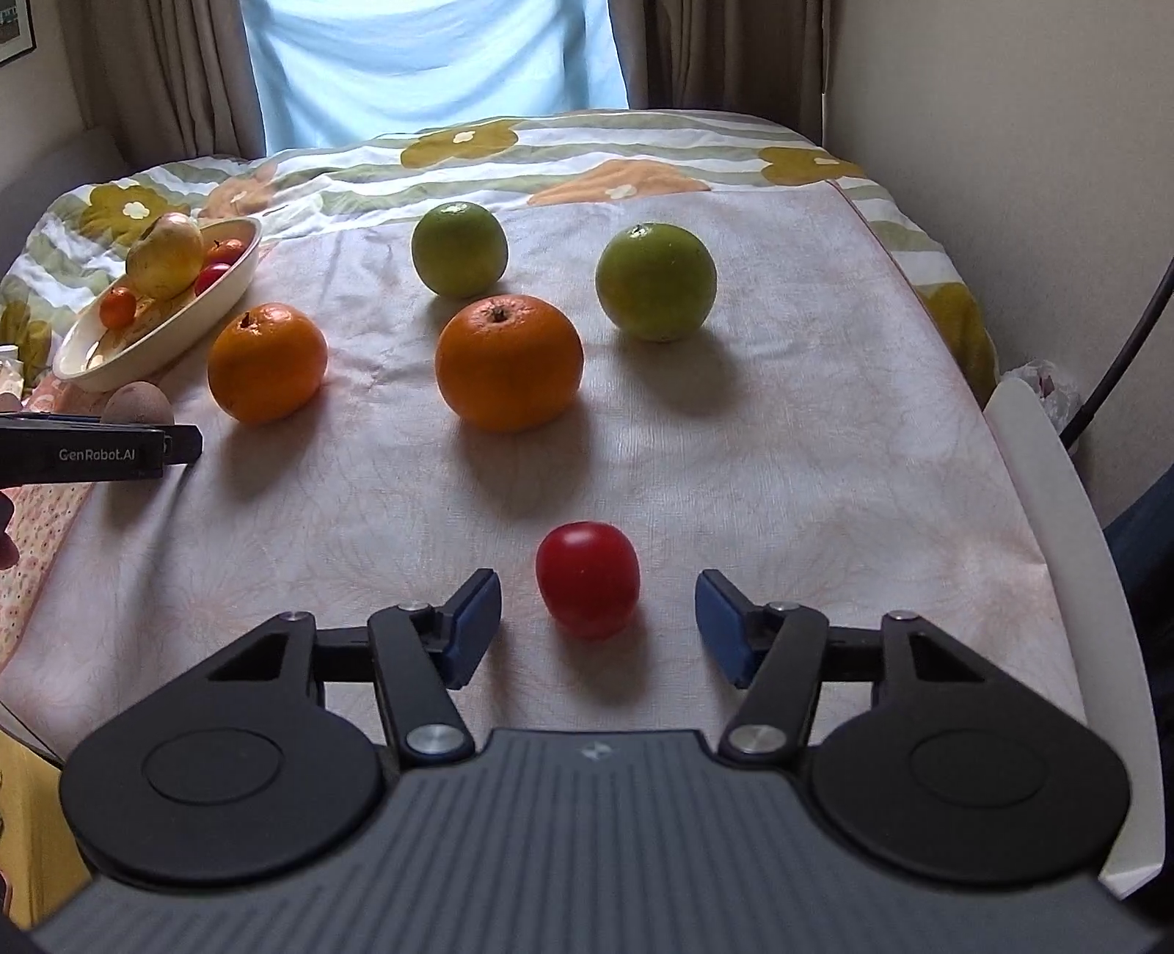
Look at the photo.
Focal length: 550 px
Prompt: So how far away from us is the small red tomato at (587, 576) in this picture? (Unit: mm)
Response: 150

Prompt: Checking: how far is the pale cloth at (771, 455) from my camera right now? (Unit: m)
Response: 0.201

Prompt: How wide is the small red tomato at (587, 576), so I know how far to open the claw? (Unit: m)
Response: 0.030

